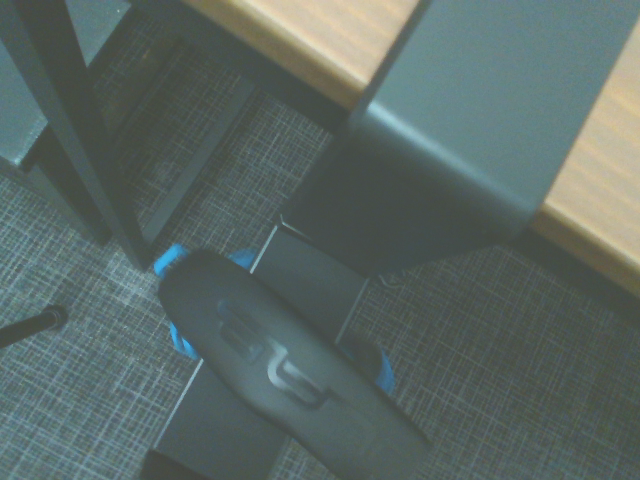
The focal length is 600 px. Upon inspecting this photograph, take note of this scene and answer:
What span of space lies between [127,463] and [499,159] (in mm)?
817

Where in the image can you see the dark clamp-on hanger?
(440, 170)

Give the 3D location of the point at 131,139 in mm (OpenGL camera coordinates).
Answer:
(-267, 145, -861)

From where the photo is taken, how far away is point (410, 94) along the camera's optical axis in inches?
4.09

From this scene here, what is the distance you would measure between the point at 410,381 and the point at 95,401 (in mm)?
441

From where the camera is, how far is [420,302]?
931mm

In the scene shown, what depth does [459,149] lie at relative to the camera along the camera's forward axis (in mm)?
104

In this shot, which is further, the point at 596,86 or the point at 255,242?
the point at 255,242

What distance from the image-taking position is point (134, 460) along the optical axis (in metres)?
0.808

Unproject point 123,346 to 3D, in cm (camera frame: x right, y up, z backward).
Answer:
(-26.7, -14.2, -82.7)

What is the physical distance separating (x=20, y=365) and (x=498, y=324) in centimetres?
68.8

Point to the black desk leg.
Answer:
(70,120)

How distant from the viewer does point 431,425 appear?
89.9cm

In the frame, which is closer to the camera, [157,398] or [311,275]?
[311,275]

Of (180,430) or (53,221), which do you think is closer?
(180,430)

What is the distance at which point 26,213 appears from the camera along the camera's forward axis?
0.827 metres

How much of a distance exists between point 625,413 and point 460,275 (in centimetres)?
34.1

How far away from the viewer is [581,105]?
110mm

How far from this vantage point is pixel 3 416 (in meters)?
0.787
